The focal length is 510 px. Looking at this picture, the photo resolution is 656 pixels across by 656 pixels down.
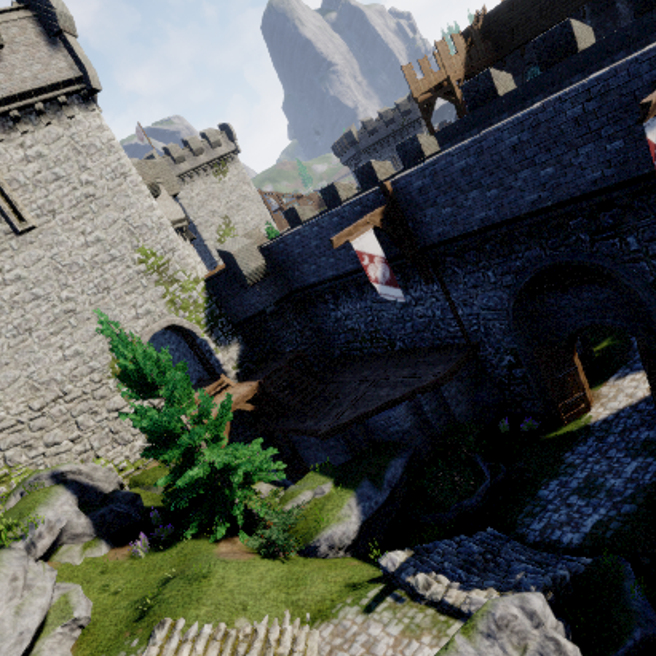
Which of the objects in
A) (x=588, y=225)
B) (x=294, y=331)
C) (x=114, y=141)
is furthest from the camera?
(x=294, y=331)

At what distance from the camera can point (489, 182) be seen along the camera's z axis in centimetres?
1625

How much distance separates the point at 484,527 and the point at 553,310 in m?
8.29

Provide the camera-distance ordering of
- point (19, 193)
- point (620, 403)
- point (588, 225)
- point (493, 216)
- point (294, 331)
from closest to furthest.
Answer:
point (588, 225)
point (493, 216)
point (620, 403)
point (19, 193)
point (294, 331)

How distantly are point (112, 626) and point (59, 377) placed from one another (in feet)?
39.1

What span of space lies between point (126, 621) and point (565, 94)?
1764 centimetres

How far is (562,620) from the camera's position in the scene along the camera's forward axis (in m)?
10.1

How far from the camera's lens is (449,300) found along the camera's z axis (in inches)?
805

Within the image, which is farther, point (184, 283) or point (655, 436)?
point (184, 283)

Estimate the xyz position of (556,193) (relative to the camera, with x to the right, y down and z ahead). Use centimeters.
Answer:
(659, -375, 1490)

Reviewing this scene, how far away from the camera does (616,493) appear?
1421cm

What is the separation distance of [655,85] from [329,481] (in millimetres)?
14098

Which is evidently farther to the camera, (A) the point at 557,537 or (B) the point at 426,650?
(A) the point at 557,537

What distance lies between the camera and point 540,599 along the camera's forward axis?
960 cm

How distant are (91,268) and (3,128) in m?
5.87

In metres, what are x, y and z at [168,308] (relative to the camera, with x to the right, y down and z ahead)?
(-7.34, -0.71, 24.71)

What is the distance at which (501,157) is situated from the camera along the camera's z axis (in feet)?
51.1

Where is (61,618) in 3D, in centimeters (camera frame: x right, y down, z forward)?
(-689, 757, 1279)

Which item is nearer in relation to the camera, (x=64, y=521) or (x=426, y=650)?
(x=426, y=650)

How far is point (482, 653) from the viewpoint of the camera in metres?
8.54

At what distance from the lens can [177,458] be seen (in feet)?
53.1

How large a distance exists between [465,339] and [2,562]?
1703 centimetres

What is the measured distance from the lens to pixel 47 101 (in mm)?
23036
